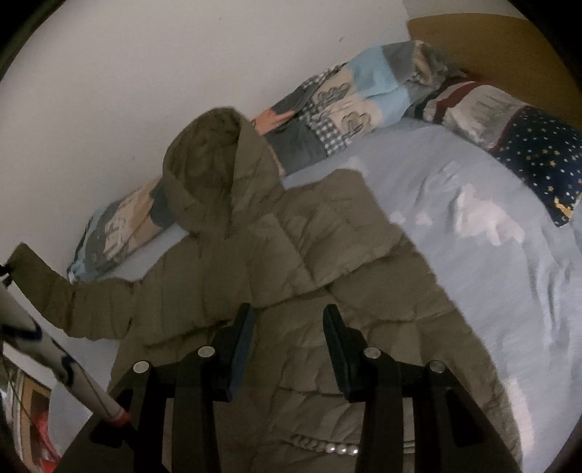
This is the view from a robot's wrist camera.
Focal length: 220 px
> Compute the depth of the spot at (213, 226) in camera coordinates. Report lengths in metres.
about 0.457 m
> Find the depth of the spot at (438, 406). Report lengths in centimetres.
about 4.6 cm
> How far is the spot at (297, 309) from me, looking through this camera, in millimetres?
about 237 mm
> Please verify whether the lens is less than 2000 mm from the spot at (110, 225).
yes
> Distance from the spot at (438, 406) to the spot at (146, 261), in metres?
about 0.710 m
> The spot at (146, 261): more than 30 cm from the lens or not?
yes
